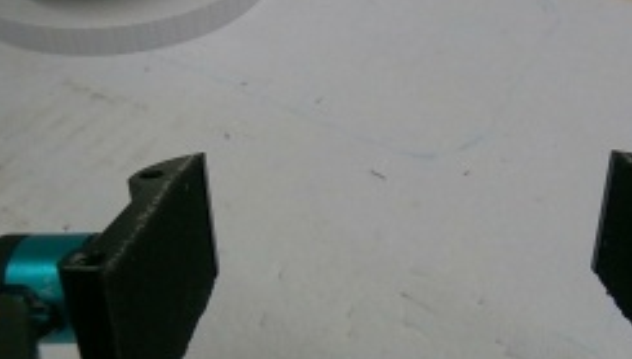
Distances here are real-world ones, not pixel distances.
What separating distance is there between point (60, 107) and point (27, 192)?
0.177 ft

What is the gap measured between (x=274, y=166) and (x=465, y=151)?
0.080 m

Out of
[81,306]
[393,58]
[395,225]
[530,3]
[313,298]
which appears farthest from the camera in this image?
[530,3]

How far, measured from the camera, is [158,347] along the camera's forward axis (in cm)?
8.8

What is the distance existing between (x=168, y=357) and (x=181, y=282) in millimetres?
13

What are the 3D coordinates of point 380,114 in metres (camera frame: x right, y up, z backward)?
(0.030, 0.029, -0.254)

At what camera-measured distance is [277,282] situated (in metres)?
0.189

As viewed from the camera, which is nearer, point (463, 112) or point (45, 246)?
point (45, 246)

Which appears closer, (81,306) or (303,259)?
(81,306)

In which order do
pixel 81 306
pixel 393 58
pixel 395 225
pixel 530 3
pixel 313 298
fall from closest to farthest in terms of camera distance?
pixel 81 306
pixel 313 298
pixel 395 225
pixel 393 58
pixel 530 3

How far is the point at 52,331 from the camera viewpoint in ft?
0.269

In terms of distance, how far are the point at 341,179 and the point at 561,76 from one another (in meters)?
0.132

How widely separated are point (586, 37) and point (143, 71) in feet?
0.763

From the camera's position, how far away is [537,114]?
252 mm

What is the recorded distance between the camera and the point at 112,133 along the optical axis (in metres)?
0.248

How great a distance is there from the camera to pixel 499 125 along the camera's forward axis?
9.73 inches

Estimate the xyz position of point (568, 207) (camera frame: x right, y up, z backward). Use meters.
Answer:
(0.098, -0.011, -0.210)

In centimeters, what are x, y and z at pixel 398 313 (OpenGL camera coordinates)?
(2.7, -4.4, -17.9)

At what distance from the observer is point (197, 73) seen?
280mm

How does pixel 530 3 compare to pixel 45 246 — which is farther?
pixel 530 3

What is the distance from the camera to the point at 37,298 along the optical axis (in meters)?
0.083

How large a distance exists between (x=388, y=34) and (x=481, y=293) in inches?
6.57

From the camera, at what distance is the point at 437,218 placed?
0.209 metres
